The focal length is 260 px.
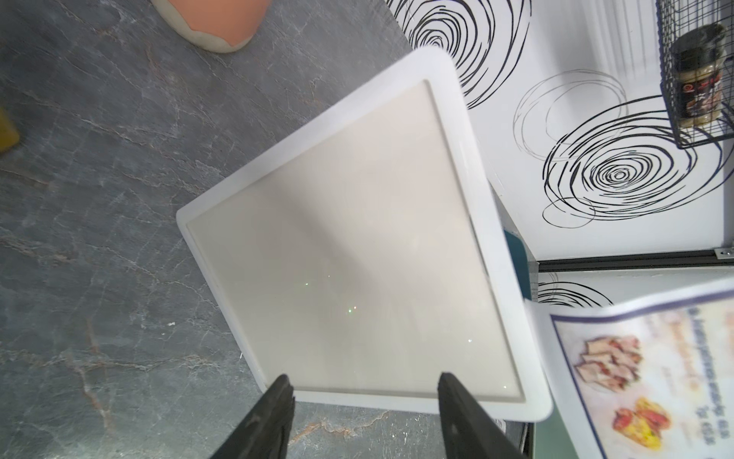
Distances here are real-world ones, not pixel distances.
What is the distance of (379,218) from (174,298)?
17.8 centimetres

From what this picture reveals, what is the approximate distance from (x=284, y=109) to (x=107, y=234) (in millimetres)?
192

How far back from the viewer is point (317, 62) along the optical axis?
33.0cm

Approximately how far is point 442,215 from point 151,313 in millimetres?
216

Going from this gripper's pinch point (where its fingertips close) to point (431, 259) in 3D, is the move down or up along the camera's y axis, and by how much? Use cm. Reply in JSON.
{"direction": "up", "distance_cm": 3.8}

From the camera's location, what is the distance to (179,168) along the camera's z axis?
8.40 inches

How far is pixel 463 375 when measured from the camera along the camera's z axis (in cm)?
13.4

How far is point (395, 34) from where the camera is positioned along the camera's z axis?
466 millimetres

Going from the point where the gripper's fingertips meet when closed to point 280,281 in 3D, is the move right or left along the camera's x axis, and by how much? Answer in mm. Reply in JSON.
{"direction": "left", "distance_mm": 57}

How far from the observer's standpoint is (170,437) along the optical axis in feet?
0.610

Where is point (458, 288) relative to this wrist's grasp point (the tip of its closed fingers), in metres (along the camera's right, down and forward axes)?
(0.045, -0.025, 0.028)

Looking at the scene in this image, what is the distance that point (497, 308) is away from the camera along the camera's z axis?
4.64 inches

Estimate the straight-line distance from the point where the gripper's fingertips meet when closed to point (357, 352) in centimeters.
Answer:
7.0

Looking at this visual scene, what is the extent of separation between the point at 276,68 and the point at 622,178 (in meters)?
0.768

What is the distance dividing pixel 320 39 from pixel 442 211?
33.5cm

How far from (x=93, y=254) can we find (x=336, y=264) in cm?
17.0

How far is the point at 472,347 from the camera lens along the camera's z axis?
128 mm

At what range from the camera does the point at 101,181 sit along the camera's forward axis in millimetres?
180

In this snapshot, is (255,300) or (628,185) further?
(628,185)

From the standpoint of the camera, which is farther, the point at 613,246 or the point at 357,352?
the point at 613,246

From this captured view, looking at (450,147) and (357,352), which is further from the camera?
(357,352)

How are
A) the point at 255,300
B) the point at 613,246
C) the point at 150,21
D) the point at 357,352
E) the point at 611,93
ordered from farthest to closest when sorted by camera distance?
the point at 613,246
the point at 611,93
the point at 150,21
the point at 255,300
the point at 357,352

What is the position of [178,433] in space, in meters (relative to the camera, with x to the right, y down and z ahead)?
(-0.138, 0.140, 0.189)

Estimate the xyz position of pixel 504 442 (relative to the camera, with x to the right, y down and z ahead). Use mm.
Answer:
(34, 47, 61)

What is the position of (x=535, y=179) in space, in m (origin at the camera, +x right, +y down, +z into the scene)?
(0.451, -0.130, 0.675)

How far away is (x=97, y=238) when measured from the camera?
0.175 metres

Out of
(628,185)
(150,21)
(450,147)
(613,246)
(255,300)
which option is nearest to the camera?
(450,147)
